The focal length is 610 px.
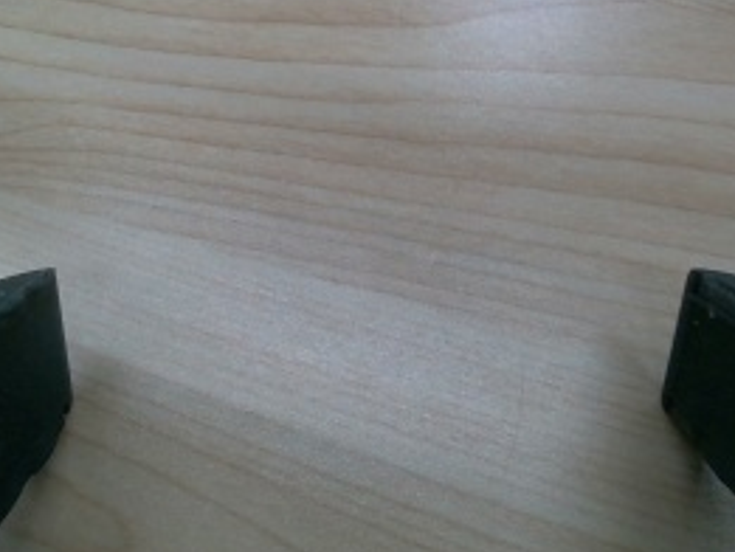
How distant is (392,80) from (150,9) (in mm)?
57

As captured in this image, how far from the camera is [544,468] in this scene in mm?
96

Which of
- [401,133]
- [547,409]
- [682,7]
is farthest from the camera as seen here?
[682,7]

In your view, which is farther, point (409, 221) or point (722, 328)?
point (409, 221)

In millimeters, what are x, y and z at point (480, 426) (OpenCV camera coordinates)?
(17, 23, 98)

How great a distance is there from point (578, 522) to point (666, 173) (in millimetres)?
67

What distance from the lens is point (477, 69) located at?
129mm

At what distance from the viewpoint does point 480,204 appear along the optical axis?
115mm

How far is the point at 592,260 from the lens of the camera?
112 millimetres

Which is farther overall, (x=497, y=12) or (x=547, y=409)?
(x=497, y=12)

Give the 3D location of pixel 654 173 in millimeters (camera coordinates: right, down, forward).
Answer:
(54, -20, 121)

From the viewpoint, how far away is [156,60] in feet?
0.407

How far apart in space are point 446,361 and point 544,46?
7.5cm

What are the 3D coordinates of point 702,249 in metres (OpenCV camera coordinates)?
(0.060, -0.005, 0.115)

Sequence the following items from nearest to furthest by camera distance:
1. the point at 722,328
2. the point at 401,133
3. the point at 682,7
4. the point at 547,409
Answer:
the point at 722,328 < the point at 547,409 < the point at 401,133 < the point at 682,7

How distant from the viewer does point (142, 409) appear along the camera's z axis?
0.095 metres

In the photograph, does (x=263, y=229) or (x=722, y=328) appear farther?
(x=263, y=229)

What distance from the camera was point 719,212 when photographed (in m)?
0.118

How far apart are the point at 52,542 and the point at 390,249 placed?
0.229 feet

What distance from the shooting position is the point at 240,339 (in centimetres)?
10.1

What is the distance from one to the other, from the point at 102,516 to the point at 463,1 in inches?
4.89

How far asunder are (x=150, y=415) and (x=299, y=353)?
2.5 cm

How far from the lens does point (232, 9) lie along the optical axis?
0.131m
